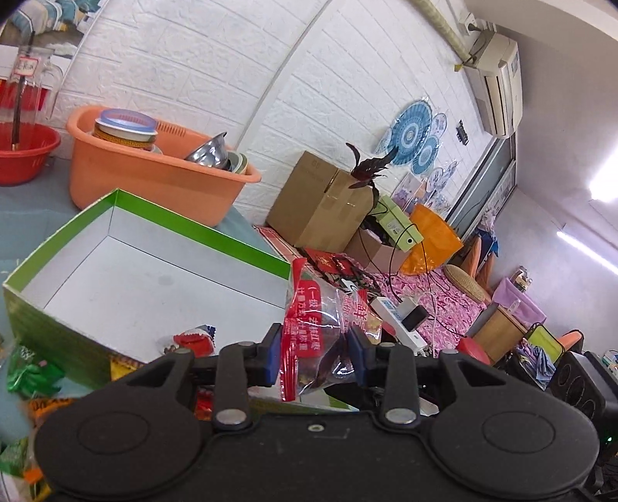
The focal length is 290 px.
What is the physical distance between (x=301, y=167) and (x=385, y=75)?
429mm

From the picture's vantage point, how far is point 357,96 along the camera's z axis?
767mm

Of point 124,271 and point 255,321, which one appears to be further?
point 255,321

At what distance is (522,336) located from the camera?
1.92m

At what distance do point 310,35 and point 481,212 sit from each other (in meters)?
2.62

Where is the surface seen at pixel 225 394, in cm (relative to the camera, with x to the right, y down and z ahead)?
(-2.4, 3.4, 6.9)

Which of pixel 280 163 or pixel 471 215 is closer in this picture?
pixel 280 163

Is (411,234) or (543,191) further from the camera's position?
(543,191)

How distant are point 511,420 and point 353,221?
0.88 meters

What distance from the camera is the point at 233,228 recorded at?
1.727ft

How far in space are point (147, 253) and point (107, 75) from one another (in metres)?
0.38

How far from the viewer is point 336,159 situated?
35.44 inches

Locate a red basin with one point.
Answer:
[23, 155]

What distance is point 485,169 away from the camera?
187.8 cm

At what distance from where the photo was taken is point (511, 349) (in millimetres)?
1967

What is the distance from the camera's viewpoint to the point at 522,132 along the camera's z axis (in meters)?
1.66

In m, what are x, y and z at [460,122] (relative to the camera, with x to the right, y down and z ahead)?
(0.761, -0.754, 1.253)

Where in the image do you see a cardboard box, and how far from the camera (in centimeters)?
[321, 205], 76.4 centimeters

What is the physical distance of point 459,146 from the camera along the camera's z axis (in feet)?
4.65
